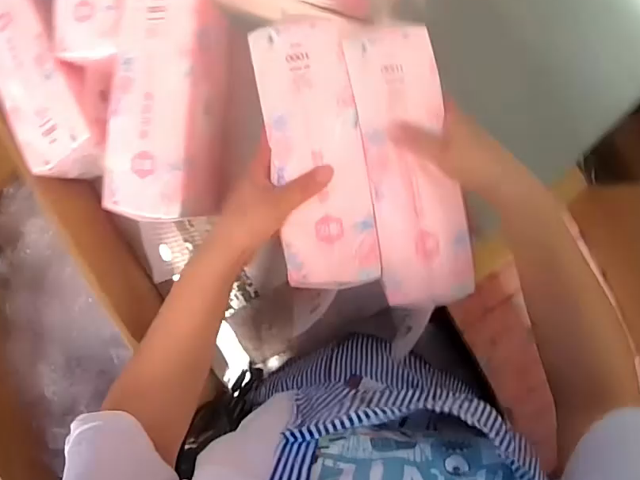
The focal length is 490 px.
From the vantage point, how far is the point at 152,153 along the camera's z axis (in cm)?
45.4

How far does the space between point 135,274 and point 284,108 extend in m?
0.273

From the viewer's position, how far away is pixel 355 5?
48.5 centimetres

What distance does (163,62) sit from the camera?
17.52 inches

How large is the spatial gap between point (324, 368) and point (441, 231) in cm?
18.8

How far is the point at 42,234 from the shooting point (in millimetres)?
773

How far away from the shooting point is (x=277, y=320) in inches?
23.27

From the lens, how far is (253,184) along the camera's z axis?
0.442 m

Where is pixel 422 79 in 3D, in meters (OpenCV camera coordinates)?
(0.098, -0.144, 0.430)

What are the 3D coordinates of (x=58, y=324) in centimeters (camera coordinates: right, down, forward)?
(-43.6, 15.5, 73.8)

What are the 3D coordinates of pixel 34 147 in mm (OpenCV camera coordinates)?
(-308, -96, 458)

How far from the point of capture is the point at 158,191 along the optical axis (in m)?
0.456

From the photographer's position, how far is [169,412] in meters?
0.386

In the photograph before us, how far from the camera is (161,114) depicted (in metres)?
0.453

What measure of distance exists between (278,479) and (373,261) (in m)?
0.236
